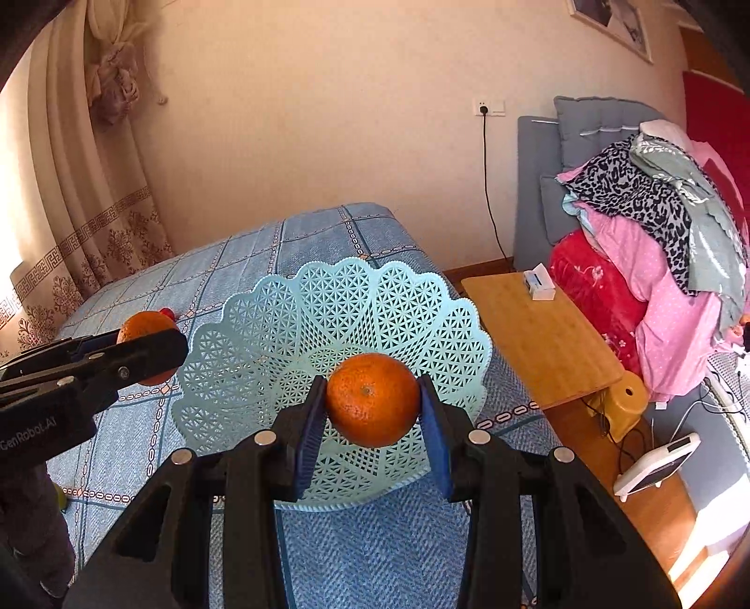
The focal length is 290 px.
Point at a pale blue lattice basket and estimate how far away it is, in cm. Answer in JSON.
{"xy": [251, 364], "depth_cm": 22.5}
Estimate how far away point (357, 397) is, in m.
0.099
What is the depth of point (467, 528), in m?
0.124
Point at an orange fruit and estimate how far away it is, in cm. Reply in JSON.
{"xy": [371, 392], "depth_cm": 9.9}
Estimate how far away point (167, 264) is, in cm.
52.2
